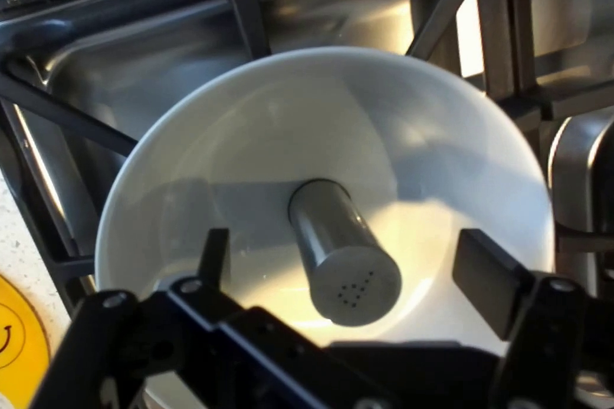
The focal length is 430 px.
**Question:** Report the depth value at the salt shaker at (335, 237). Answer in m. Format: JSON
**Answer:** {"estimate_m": 0.157}

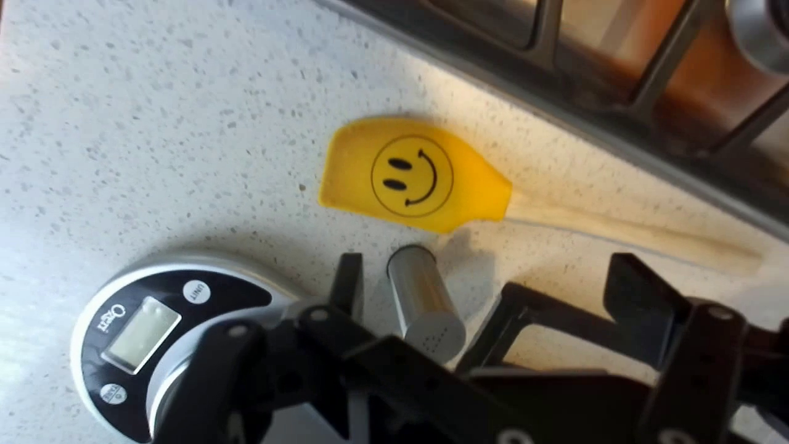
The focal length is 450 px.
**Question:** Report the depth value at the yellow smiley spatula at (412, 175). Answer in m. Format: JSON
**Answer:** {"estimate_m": 0.269}

